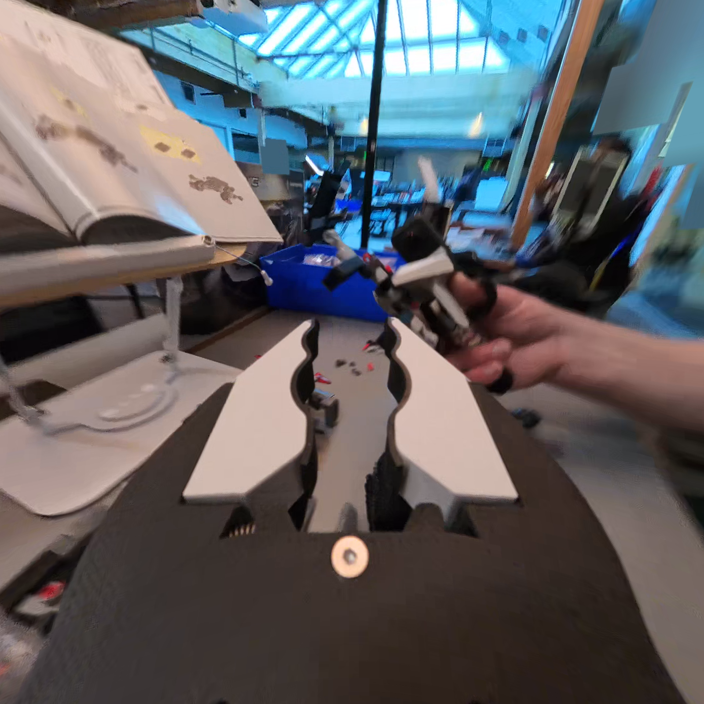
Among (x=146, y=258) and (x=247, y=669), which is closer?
(x=247, y=669)

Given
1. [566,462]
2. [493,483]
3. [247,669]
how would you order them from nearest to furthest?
1. [247,669]
2. [493,483]
3. [566,462]

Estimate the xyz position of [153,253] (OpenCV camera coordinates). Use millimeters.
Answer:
(-173, -86, 257)

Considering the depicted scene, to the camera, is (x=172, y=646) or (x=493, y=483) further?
(x=493, y=483)

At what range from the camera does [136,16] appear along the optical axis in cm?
394.7

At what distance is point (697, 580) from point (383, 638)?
31.8 centimetres

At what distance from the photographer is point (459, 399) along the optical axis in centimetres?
8.7

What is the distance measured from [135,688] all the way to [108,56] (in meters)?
0.547

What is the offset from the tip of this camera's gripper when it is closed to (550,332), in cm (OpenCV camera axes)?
(17.4, -0.1, 10.8)

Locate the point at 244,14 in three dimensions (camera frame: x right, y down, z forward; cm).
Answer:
(-119.2, -373.1, 326.1)

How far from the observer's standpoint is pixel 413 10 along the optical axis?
14.492 feet

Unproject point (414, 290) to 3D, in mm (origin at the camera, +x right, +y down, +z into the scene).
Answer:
(50, -49, 237)

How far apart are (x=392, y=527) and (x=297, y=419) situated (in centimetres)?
17.8

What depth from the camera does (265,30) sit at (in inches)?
138.65

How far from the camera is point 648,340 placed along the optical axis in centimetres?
26.4

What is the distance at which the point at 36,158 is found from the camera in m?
0.218

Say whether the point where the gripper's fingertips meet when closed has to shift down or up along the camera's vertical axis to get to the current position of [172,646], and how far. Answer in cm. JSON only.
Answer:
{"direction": "down", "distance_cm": 5.6}

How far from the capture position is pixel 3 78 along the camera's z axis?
0.220m

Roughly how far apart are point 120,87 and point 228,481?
18.81 inches

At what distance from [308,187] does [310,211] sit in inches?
47.60

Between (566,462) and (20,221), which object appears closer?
(20,221)

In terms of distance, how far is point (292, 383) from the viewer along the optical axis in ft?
0.304

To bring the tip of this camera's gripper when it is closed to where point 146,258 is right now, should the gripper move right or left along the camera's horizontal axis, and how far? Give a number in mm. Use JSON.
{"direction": "left", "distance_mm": 178}

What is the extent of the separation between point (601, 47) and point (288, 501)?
6.993 m

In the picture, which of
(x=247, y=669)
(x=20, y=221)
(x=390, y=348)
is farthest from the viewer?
(x=20, y=221)

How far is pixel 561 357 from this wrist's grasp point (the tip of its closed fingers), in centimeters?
21.2

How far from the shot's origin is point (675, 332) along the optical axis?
2.617m
